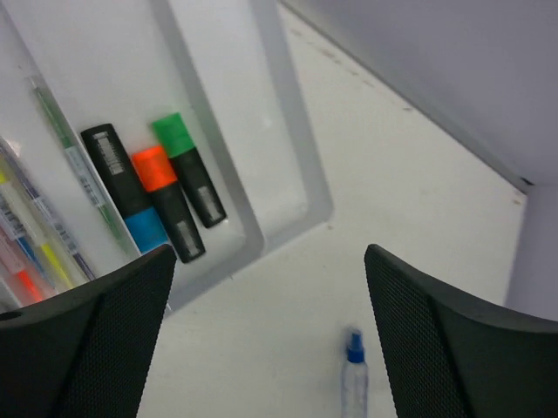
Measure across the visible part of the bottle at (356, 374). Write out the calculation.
True size ≈ 3.3 cm
Edges: (342, 374), (367, 374)
Size in the image = 367 - 342 = 25 px
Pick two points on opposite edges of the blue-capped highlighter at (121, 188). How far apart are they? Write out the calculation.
True size ≈ 2.5 cm
Edges: (110, 194), (139, 179)
Size in the image = √((139 - 110)² + (194 - 179)²) = 33 px
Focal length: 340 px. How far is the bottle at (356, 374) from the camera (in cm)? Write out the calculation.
Depth = focal length × true size / size in the image = 340 × 3.3 / 25 = 44.9 cm
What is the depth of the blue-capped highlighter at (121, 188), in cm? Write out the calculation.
Depth = focal length × true size / size in the image = 340 × 2.5 / 33 = 25.8 cm
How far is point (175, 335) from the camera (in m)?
0.321
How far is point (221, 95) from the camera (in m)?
0.324
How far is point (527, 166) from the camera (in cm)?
68.5
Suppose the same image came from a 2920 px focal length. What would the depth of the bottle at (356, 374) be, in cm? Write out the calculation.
Depth = focal length × true size / size in the image = 2920 × 3.3 / 25 = 385.4 cm
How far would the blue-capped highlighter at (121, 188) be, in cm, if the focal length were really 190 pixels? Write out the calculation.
Depth = focal length × true size / size in the image = 190 × 2.5 / 33 = 14.4 cm
